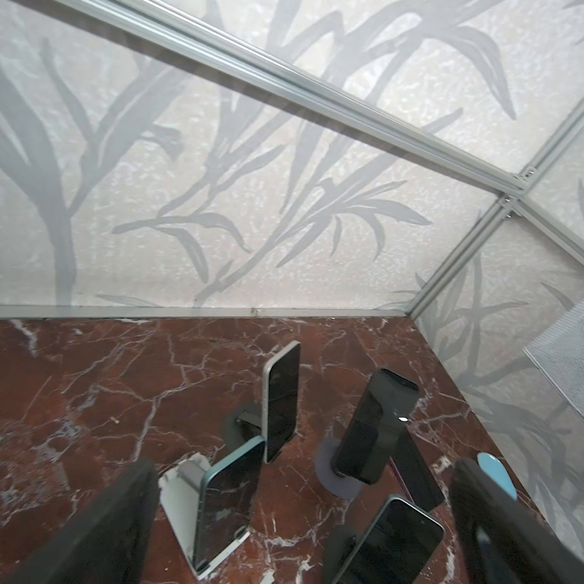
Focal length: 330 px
the black stand at (243, 422) fingertip range: 41 cm
wrist-cam vertical offset from the gripper axis to the pale-edged phone at (392, 552): down by 31 cm
required lateral move for the pale-edged phone at (392, 552): right
the pale-edged phone at (392, 552) distance along gripper axis: 14 cm
